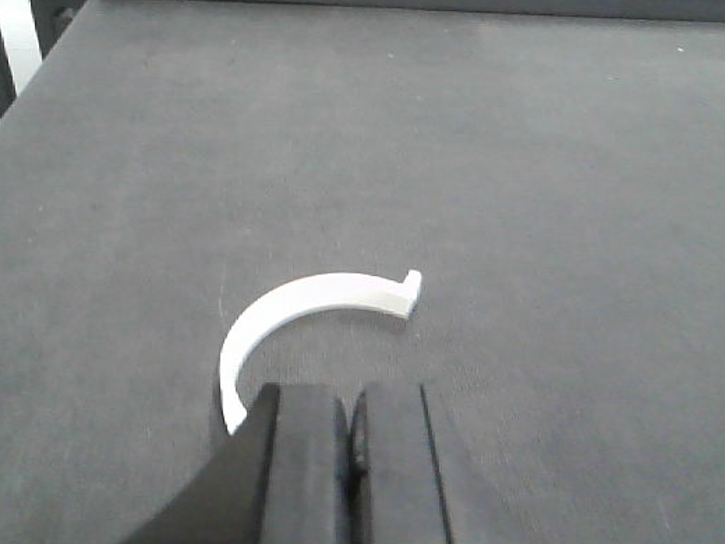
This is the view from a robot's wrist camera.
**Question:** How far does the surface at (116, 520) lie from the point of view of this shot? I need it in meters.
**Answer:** 0.36 m

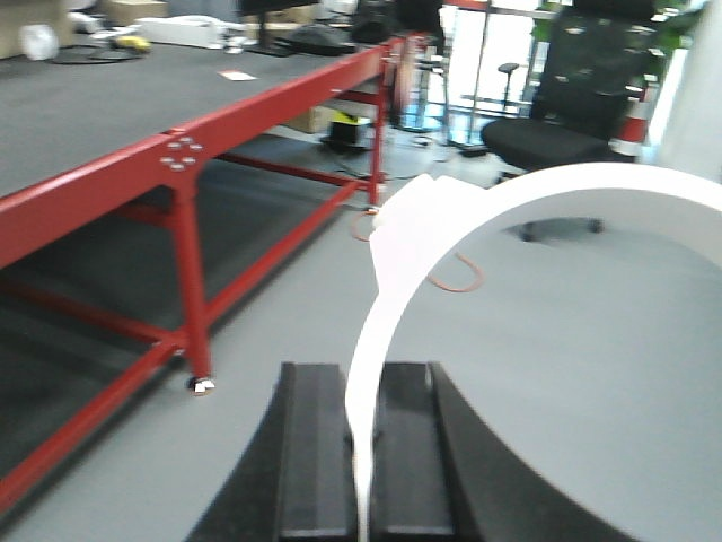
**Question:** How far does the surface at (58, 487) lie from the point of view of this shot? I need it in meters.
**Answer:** 1.36 m

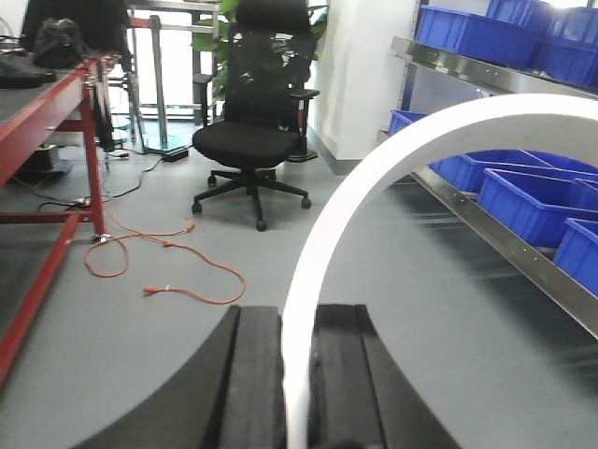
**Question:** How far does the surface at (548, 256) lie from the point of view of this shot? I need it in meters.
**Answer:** 1.59 m

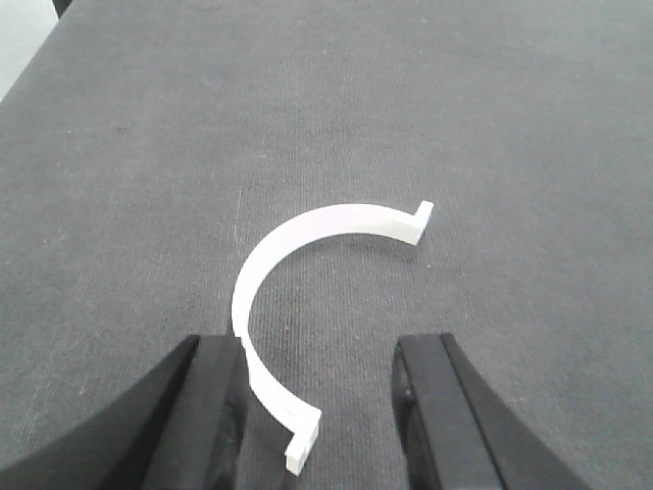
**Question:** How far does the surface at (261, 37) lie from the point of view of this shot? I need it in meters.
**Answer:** 0.57 m

